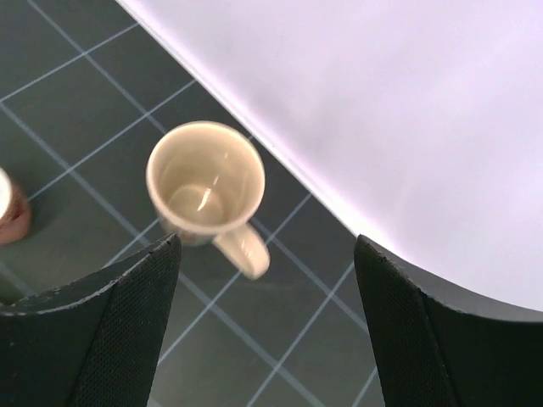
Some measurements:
### Hand placement for shoving the mug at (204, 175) toward the gripper: right or left side of it, from the camera's view?
Left.

### If you rotated this photo by 180 degrees, would the handle be the higher of the two, compared with the mug?
Yes.

### Suppose the wrist-camera picture is spun 180 degrees. Of the mug or the handle, which ends up closer to the image's bottom?
The mug.

